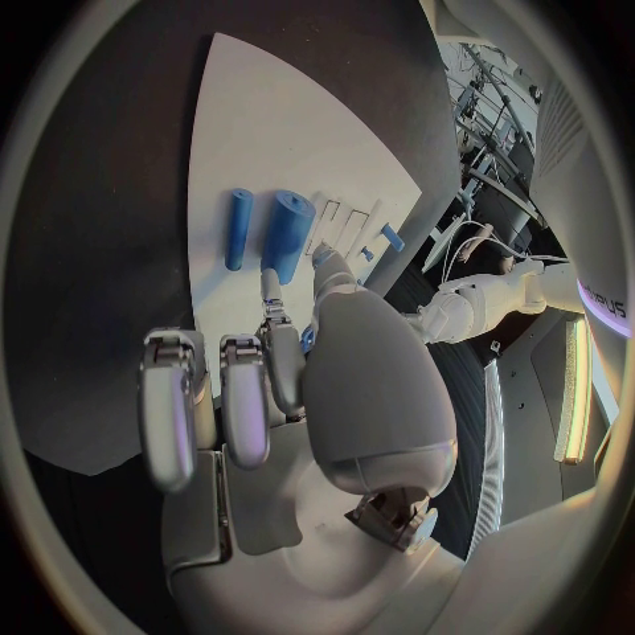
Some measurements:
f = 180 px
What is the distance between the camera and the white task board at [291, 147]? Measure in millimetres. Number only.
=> 103
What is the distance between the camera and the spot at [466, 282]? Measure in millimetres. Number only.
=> 315
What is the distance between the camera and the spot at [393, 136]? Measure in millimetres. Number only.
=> 148
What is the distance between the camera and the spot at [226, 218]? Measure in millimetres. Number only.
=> 111
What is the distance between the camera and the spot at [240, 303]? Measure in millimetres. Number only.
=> 183
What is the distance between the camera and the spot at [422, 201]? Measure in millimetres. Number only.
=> 329
